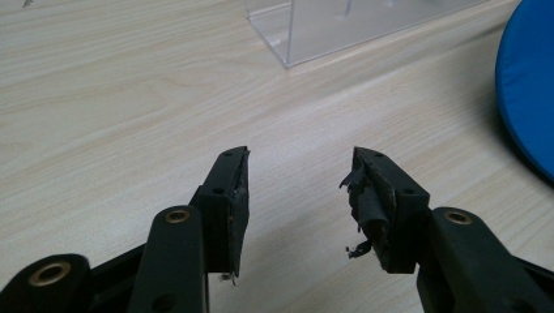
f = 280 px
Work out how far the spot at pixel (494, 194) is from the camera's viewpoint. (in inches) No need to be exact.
Roughly 6 inches

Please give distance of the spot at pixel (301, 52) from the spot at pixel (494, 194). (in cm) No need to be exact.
Roughly 14 centimeters

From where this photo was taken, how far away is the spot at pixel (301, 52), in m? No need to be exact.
Roughly 0.19 meters

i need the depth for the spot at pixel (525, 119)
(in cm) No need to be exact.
Roughly 16 centimeters

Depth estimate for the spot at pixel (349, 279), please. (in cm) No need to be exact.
Roughly 13 centimeters

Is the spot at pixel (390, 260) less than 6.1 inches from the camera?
Yes

